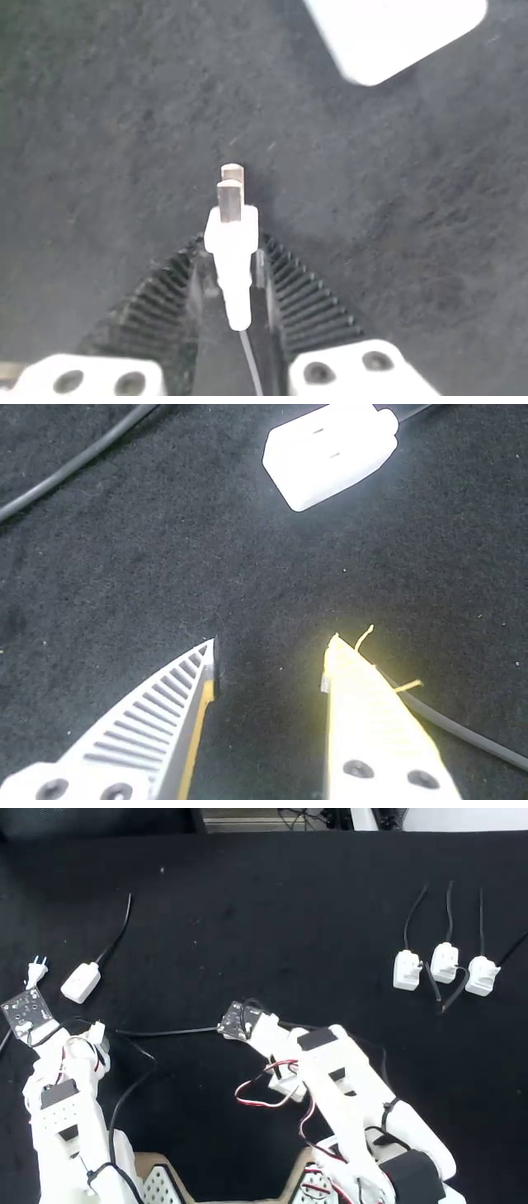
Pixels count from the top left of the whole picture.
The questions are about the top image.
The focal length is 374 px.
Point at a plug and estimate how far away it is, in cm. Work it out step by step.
Position in the image: (233, 248)
Edge pixels: (205, 245), (258, 248)
Apparent span = √((258 - 205)² + (248 - 245)²) = 53 px
True span ≈ 1.6 cm
Distance = focal length · true span / apparent span = 374 · 1.6 / 53 = 11.3 cm
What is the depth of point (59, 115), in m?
0.105
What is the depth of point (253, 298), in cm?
13.0
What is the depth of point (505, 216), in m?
0.124
